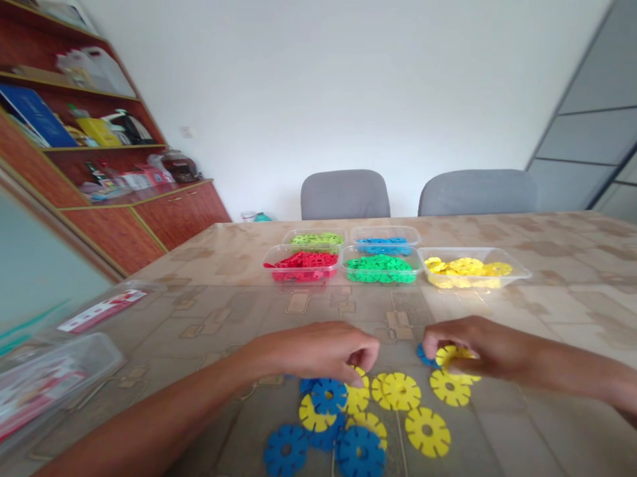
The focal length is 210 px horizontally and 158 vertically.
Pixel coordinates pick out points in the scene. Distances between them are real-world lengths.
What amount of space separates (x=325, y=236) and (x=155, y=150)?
1899mm

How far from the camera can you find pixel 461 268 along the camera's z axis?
1.218 ft

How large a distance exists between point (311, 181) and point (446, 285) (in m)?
0.82

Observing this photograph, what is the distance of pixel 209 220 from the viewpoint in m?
1.75

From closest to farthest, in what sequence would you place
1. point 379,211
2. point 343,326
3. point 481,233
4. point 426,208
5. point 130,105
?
point 343,326 < point 481,233 < point 426,208 < point 379,211 < point 130,105

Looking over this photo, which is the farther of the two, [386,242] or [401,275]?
[386,242]

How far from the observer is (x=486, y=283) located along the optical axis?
338 millimetres

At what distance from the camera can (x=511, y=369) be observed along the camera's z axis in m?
0.17

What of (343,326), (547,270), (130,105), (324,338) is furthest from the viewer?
(130,105)

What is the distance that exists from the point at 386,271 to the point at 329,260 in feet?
0.38

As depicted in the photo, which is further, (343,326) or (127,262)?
(127,262)

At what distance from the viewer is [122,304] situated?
0.44m

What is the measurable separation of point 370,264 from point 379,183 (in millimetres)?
647

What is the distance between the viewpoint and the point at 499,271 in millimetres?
351

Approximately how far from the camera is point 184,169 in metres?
1.63

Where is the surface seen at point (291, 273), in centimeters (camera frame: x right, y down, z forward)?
(-5.2, 9.1, 42.6)

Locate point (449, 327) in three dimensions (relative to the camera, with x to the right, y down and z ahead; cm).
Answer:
(13.8, 12.4, 20.9)

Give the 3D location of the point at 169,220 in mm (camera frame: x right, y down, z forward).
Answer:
(-933, -149, 1410)

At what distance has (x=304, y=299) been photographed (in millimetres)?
393

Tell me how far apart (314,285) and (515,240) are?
1.741 ft

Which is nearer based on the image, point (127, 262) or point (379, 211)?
point (379, 211)

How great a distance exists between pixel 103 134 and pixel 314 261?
5.459 feet

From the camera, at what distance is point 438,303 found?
1.115ft
